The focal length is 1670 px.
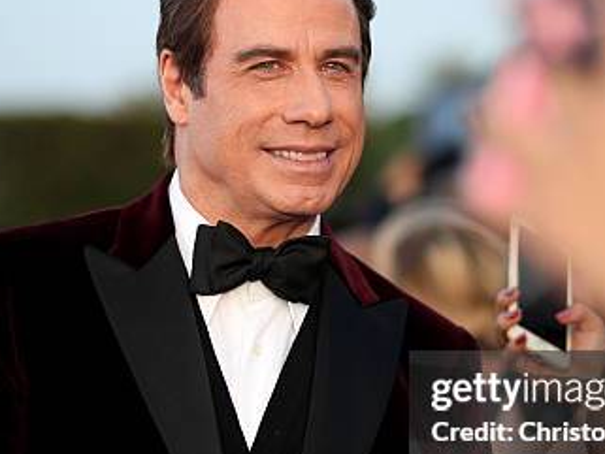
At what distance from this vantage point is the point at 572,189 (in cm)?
309

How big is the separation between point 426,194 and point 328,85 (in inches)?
249

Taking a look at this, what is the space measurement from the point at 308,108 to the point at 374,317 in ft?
1.25

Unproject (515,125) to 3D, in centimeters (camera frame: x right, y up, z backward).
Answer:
(52, 25, -411)

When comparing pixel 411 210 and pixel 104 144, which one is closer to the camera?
pixel 411 210

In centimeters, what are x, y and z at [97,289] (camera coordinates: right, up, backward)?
(-31, -10, -255)

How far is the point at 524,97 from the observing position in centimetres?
374

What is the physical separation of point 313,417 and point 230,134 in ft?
1.49

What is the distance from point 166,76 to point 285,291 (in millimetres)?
400

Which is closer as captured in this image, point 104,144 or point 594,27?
point 594,27

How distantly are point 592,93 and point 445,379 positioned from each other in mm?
895

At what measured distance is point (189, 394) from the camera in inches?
97.6

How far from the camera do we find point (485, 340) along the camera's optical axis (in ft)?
16.1

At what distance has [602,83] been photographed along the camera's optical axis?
3.29 meters

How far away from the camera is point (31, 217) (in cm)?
2972

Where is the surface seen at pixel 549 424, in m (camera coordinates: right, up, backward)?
(0.44, -0.35, -2.97)

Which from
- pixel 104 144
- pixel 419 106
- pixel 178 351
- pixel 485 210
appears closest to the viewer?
pixel 178 351

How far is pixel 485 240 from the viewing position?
5.48 meters

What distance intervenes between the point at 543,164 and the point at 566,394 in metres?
0.45

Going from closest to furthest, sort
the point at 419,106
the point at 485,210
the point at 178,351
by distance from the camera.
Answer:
the point at 178,351 → the point at 485,210 → the point at 419,106

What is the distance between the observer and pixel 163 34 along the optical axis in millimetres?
2709

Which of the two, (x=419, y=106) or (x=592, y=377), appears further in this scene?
(x=419, y=106)

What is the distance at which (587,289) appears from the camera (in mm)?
3005
